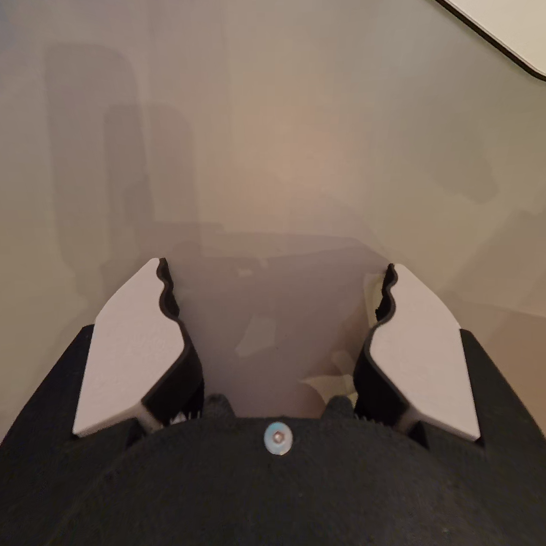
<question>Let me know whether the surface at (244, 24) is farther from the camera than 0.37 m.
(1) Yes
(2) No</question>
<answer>2</answer>
